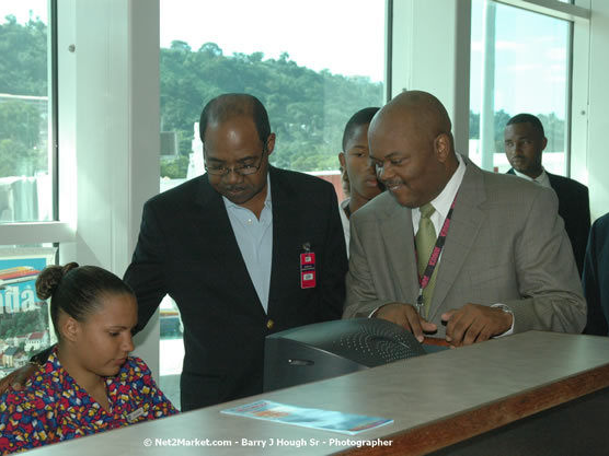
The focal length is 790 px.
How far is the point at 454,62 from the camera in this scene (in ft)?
16.9

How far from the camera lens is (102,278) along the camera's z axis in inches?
86.9

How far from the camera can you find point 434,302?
2.33 m

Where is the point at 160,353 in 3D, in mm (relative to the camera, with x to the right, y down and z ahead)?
(-706, 617, 3839)

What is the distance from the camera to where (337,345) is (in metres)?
1.45

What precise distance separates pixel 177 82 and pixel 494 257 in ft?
7.29

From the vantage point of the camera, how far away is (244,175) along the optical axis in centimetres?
231

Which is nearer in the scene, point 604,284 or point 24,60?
point 604,284

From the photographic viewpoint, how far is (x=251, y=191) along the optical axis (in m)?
2.35

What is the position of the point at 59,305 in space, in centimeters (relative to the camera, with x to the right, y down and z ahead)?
(-69, 22, 222)

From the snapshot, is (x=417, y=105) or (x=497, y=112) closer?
(x=417, y=105)

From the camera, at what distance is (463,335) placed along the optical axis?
192 cm

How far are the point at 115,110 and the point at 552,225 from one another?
6.51ft

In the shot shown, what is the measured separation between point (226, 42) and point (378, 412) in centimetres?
345

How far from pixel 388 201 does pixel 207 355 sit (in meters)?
0.76

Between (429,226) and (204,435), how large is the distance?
1582 mm

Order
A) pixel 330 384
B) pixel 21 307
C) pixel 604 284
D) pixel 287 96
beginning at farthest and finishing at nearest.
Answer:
1. pixel 287 96
2. pixel 21 307
3. pixel 604 284
4. pixel 330 384

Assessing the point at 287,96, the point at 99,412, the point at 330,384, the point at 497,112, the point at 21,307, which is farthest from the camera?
the point at 497,112

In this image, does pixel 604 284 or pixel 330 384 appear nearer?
pixel 330 384

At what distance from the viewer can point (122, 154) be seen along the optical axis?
3.42 m

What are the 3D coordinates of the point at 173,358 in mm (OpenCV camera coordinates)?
(-650, 647, 3891)

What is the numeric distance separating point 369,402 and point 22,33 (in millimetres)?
2896

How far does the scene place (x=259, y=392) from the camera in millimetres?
2470
